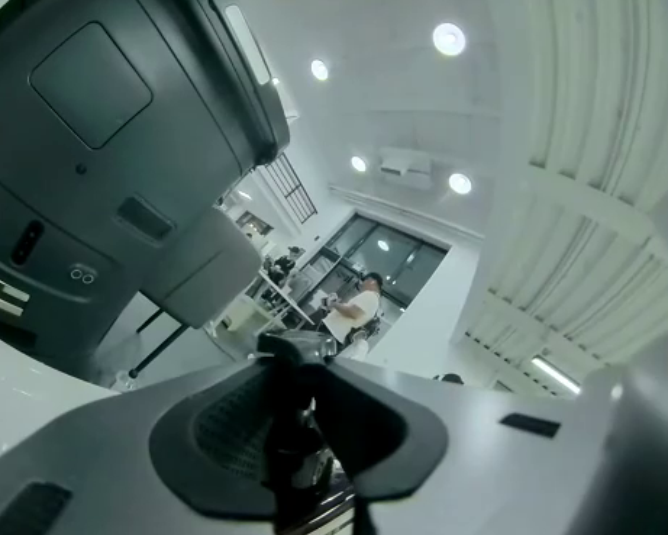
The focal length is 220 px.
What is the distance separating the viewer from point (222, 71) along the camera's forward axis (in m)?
0.235

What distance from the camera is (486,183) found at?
362.6cm

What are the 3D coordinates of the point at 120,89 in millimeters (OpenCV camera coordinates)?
(-269, -238, 147)

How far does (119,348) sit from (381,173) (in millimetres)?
5749

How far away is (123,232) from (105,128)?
0.586 ft

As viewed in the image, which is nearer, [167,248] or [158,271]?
[167,248]

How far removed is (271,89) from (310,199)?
6412mm

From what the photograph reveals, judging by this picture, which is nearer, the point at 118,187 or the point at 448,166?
the point at 118,187

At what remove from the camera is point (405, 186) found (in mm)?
5076

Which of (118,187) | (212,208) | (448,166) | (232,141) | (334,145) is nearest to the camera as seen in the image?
(118,187)

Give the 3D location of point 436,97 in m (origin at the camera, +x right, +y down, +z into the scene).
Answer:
(1.859, -2.788, 3.018)

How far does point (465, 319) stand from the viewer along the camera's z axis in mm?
3110

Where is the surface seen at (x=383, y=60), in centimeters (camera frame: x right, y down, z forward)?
(103.3, -356.7, 292.5)

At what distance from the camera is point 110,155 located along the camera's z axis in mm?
186

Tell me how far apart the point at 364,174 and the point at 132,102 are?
6.083 metres

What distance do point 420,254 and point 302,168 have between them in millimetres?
3825

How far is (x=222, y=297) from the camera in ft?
2.345

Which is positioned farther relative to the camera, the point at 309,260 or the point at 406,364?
the point at 309,260

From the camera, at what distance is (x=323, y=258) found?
20.105 feet

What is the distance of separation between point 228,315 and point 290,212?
4536 millimetres

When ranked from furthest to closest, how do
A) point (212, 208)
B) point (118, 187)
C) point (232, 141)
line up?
point (212, 208) > point (232, 141) > point (118, 187)

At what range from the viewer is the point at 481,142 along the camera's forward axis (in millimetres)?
3119

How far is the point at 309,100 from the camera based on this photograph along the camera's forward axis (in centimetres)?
459.4
